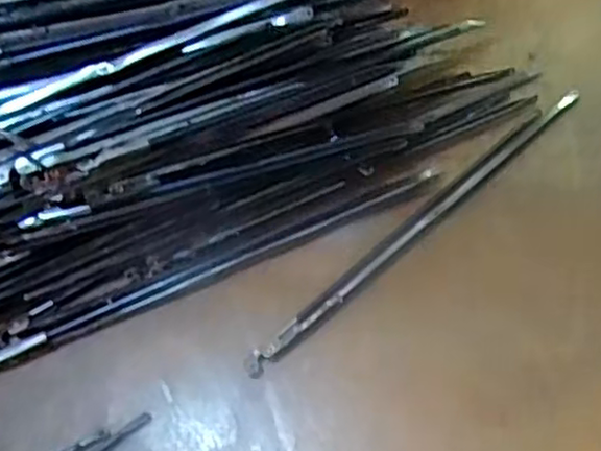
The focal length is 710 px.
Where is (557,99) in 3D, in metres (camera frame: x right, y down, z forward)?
(0.117, -0.057, 0.317)

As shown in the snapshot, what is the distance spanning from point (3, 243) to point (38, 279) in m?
0.019

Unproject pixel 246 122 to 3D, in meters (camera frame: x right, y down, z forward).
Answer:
(-0.021, -0.042, 0.306)

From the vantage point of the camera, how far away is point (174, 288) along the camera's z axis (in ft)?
0.970

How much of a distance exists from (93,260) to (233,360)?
71 millimetres

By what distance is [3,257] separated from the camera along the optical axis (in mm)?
301

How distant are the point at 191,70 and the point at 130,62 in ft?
0.082

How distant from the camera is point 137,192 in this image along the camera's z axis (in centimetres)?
29.6

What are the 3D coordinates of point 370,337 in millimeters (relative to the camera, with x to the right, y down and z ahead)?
(27, 44, 275)

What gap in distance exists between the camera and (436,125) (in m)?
0.314

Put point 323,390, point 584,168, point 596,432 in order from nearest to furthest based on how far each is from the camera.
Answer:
point 596,432 → point 323,390 → point 584,168

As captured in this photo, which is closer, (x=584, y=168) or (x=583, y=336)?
(x=583, y=336)

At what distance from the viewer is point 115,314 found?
295mm

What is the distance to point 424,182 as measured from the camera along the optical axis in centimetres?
30.3

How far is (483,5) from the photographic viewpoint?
351 millimetres

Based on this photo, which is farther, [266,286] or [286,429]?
[266,286]

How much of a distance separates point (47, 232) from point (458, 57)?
19.3cm

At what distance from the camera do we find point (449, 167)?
0.306 meters

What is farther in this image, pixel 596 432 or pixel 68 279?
pixel 68 279

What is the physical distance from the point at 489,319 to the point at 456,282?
2.1cm

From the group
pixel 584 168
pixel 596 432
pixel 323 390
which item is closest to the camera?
pixel 596 432

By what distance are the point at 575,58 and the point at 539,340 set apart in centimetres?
14.5

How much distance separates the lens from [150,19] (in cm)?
32.6
